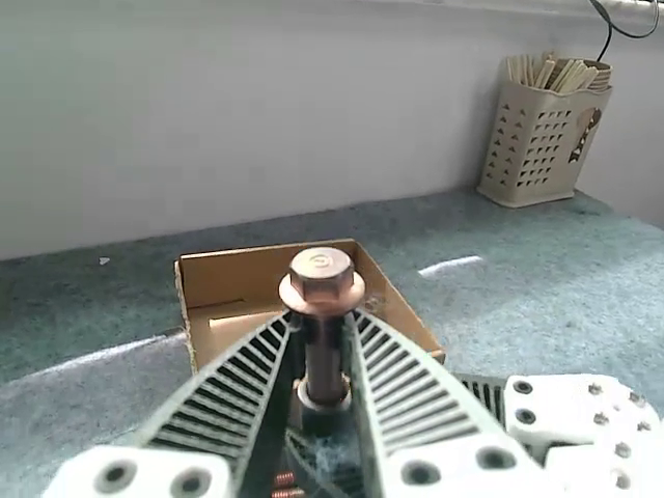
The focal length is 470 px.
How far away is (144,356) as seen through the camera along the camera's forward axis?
34.4 centimetres

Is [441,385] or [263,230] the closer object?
[441,385]

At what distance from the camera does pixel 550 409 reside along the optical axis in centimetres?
12.7

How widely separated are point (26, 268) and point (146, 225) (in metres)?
0.111

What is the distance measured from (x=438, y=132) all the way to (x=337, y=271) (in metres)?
0.529

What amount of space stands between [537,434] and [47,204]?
0.442 meters

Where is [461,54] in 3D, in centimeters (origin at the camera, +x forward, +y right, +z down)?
(55.2, 15.2, -22.9)

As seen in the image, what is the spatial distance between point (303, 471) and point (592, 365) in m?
0.331

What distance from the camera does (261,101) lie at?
467mm

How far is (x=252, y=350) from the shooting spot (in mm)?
110

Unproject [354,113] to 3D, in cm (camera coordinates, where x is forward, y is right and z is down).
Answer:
(52.6, 2.5, -15.2)

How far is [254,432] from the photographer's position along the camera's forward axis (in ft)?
0.288

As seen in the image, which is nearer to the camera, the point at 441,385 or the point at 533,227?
the point at 441,385

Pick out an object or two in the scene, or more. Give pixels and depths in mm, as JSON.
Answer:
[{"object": "box", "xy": [202, 275], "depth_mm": 379}, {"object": "bolt", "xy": [322, 281], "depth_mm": 111}]

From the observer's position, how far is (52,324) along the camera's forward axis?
36.4 centimetres

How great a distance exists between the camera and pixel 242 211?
1.718 feet

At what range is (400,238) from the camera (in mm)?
537

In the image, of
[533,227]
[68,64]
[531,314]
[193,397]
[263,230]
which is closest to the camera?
[193,397]
